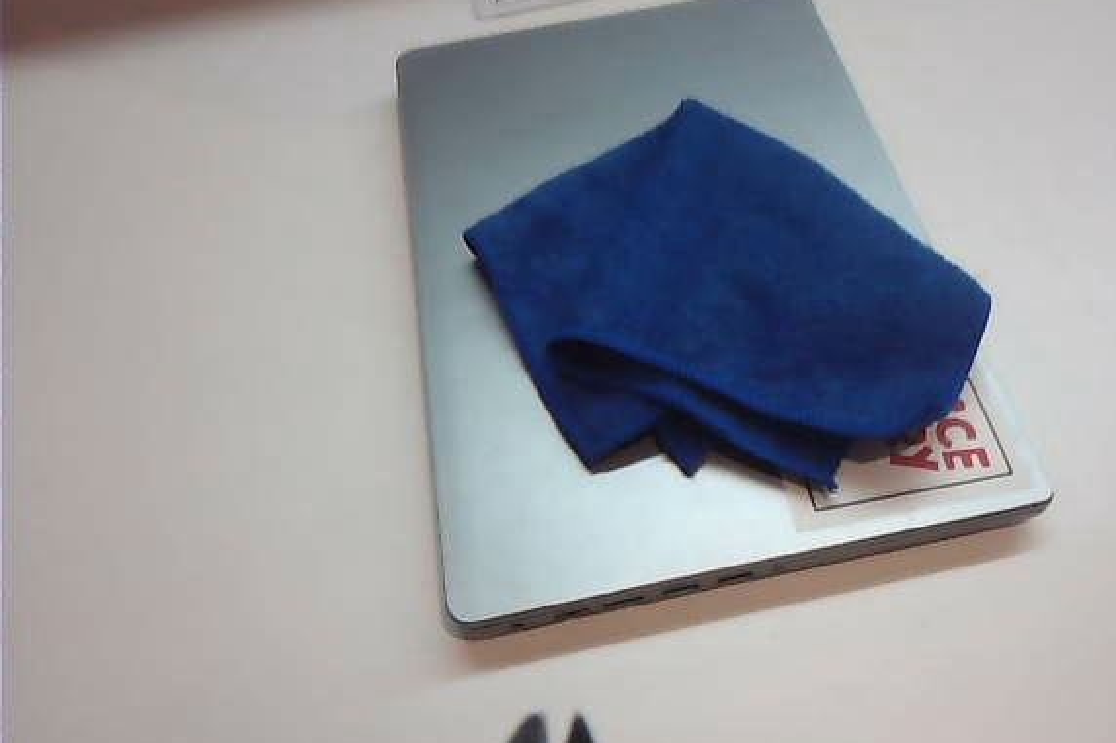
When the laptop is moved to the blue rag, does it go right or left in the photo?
Right.
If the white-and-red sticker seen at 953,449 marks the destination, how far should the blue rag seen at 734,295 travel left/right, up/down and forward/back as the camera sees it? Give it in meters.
Right: 0.082 m / down: 0.060 m / back: 0.007 m.
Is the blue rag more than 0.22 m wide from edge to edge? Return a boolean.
False
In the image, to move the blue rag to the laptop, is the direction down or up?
Down.
